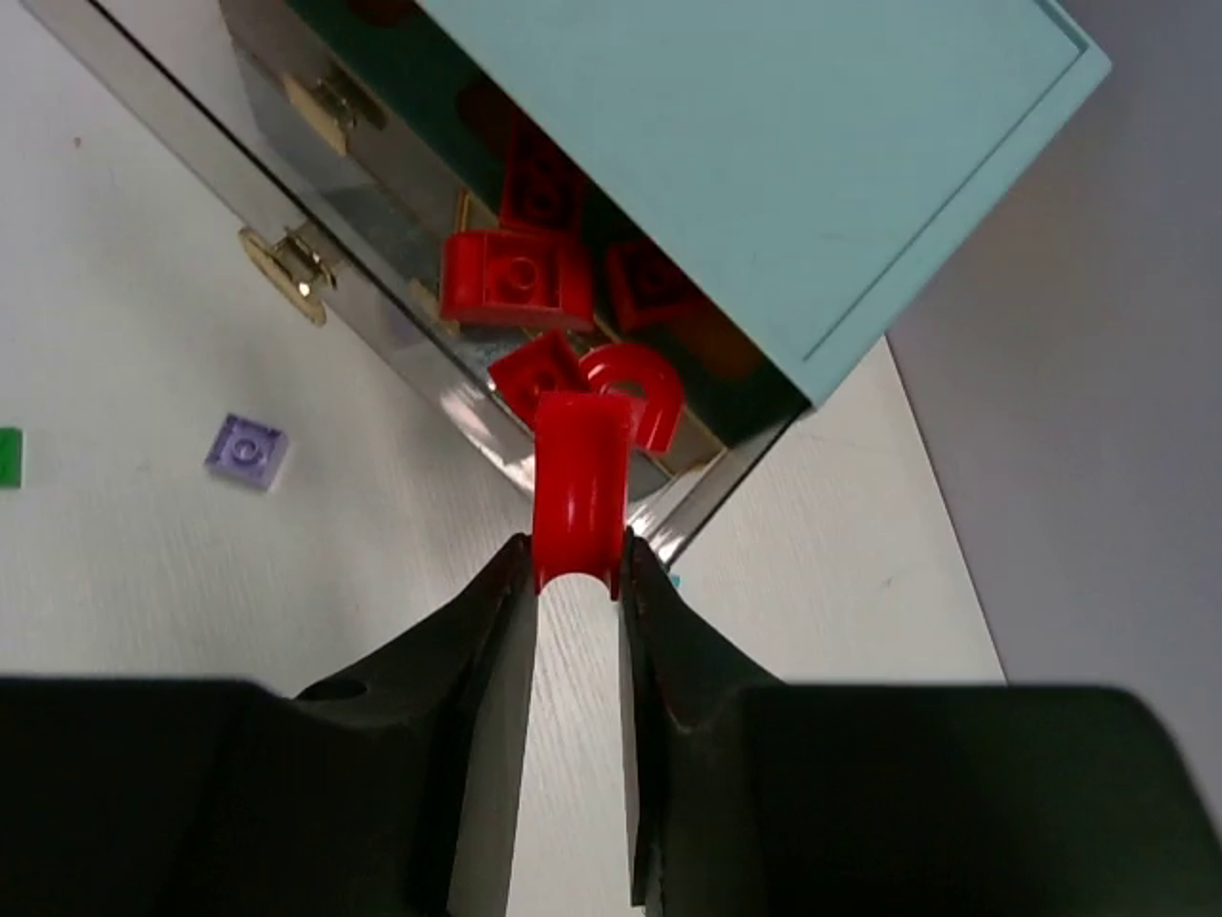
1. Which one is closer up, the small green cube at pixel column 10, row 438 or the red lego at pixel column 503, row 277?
the red lego
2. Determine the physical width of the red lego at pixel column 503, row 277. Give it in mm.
35 mm
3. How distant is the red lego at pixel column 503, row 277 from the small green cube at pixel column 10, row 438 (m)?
0.297 m
